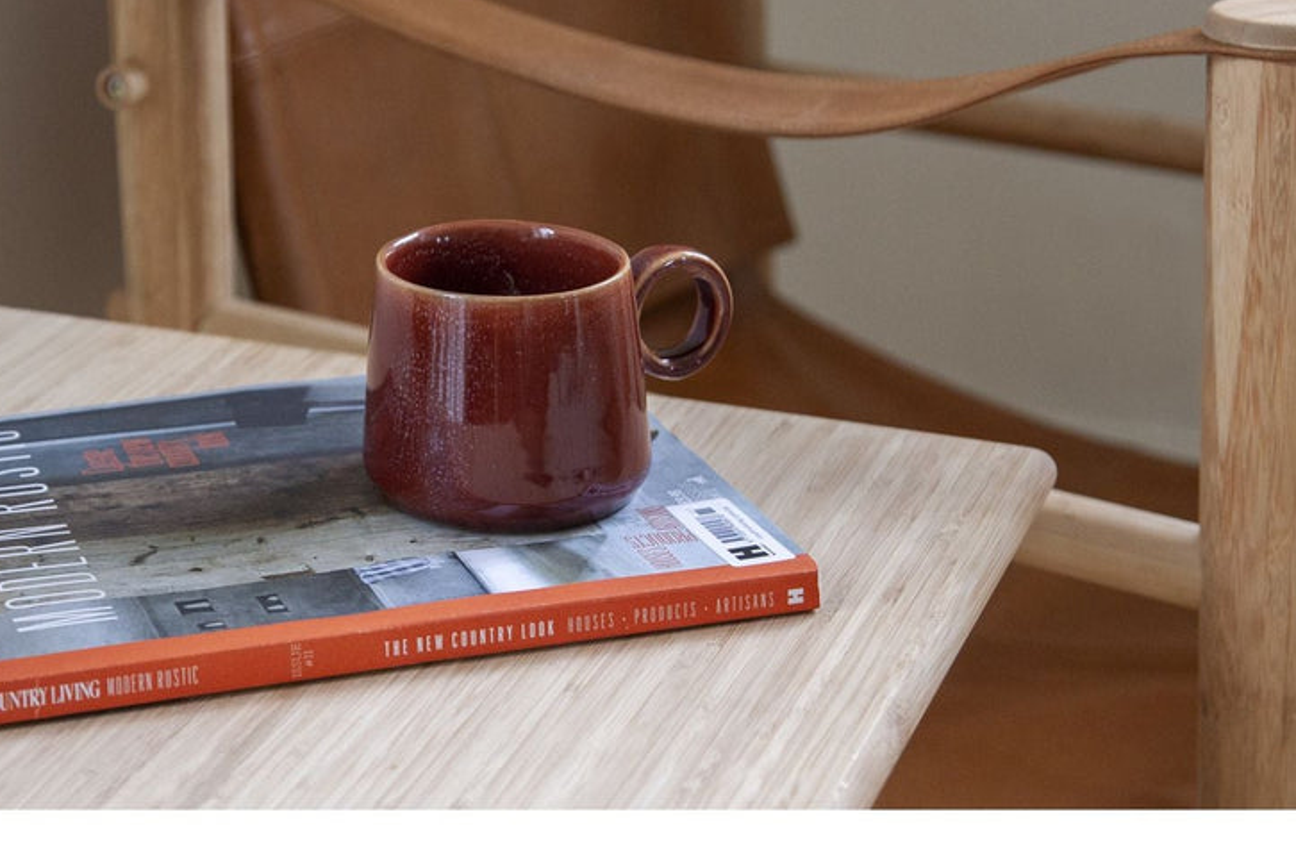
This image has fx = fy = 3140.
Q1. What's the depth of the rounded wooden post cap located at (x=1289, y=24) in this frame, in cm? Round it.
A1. 118 centimetres

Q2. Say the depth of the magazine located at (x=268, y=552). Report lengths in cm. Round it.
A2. 105 centimetres

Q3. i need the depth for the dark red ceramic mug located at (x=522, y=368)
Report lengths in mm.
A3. 1039 millimetres

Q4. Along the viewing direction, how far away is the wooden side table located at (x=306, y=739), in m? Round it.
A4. 0.96 metres

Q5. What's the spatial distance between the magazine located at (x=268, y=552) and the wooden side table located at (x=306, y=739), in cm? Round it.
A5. 10 centimetres

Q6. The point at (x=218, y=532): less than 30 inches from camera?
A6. no

